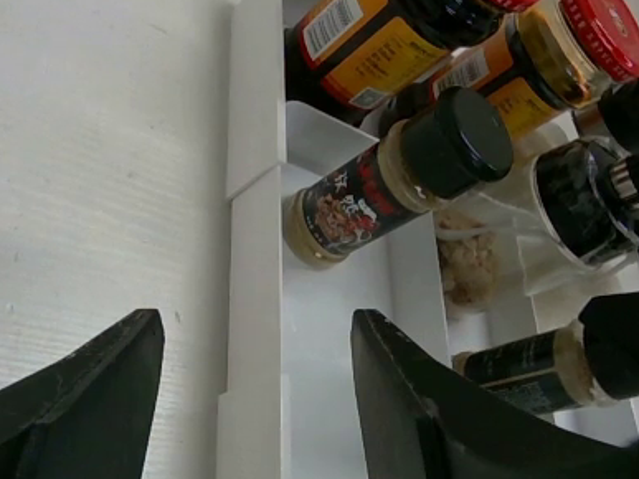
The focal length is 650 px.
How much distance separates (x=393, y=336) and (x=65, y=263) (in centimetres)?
15.8

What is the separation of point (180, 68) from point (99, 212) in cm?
9.7

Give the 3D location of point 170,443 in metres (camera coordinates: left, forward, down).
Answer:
(0.056, 0.237, 0.077)

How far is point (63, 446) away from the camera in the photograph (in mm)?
83

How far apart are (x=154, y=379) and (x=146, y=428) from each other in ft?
0.04

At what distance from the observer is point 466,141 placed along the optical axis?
9.41 inches

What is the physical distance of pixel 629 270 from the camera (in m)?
0.35

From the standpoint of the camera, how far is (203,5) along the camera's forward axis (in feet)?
1.13

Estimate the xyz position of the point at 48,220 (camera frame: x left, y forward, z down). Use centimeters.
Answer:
(10.4, 23.9, -0.7)

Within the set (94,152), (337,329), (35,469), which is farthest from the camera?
(337,329)

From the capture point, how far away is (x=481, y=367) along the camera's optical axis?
1.050 ft

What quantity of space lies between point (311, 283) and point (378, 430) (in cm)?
19.7

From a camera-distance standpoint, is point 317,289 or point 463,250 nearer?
point 317,289

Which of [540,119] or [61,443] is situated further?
[540,119]

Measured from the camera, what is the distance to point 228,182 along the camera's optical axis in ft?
0.99

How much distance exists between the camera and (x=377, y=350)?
0.12 meters

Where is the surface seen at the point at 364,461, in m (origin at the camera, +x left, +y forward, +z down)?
(-0.020, 0.291, 0.101)

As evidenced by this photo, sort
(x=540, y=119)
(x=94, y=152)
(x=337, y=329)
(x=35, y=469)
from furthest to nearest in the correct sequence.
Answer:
(x=540, y=119) → (x=337, y=329) → (x=94, y=152) → (x=35, y=469)

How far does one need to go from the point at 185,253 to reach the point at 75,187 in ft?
0.18

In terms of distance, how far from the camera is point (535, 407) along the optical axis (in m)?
0.30

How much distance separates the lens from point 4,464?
0.07 meters

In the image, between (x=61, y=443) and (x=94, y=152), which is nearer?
(x=61, y=443)

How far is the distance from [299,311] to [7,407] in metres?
0.22
